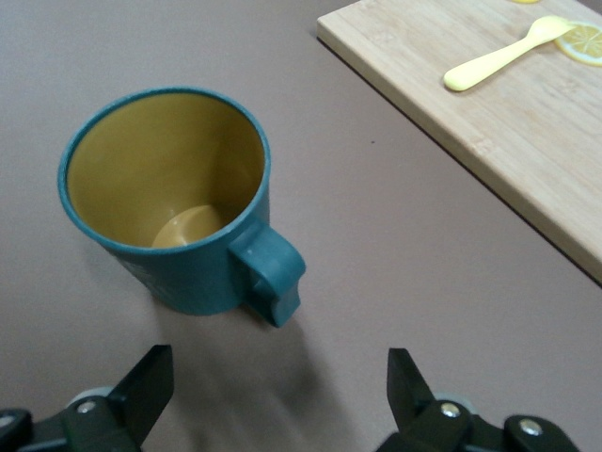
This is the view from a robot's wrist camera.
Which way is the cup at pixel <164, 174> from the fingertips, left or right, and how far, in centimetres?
Best guess: 6.7 cm left.
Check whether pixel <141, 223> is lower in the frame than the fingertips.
No.
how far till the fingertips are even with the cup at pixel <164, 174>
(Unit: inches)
Close to 1.8 in.
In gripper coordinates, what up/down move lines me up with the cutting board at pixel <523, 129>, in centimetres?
The gripper should go 12.8 cm up.
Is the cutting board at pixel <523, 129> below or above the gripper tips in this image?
In the image, the cutting board at pixel <523, 129> is above the gripper tips.
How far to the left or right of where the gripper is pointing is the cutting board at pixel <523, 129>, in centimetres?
Something like 17.6 cm right.
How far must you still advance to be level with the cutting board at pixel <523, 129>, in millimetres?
About 122 mm, forward only.
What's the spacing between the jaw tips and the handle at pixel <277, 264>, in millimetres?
55 mm.
